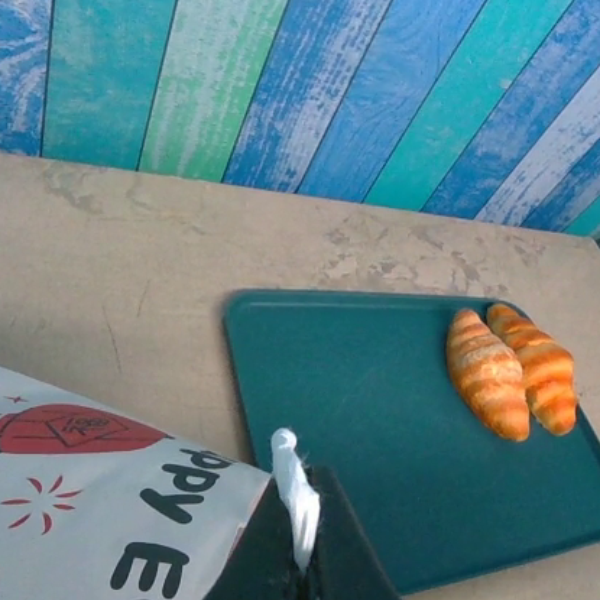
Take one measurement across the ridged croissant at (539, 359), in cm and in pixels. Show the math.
True span ≈ 13.5 cm
Edges: (516, 311), (572, 427)
Span in pixels = √((572 - 516)² + (427 - 311)²) = 129 px
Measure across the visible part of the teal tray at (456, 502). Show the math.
True span ≈ 27.4 cm
Edges: (392, 295), (469, 577)
Span in pixels = √((469 - 392)² + (577 - 295)²) = 292 px
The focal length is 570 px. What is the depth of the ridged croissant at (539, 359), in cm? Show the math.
Distance = focal length · true span / span in pixels = 570 · 13.5 / 129 = 59.7 cm
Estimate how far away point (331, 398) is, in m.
0.492
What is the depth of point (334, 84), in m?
0.579
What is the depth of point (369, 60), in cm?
56.6
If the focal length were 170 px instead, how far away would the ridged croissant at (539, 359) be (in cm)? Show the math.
Distance = focal length · true span / span in pixels = 170 · 13.5 / 129 = 17.8 cm
